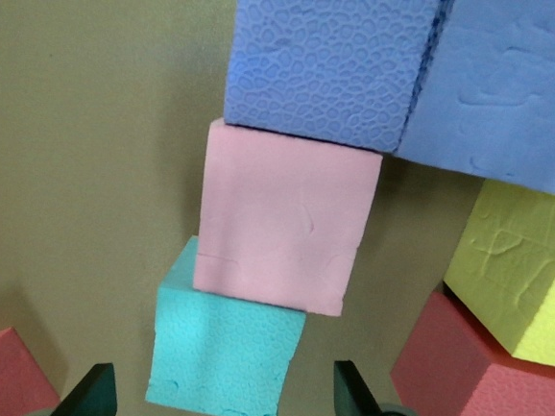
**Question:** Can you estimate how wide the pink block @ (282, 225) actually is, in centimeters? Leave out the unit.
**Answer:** 5.7

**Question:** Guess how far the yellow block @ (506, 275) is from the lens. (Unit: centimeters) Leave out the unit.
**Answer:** 15.3

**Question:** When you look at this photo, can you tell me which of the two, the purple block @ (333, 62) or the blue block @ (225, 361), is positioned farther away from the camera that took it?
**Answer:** blue block

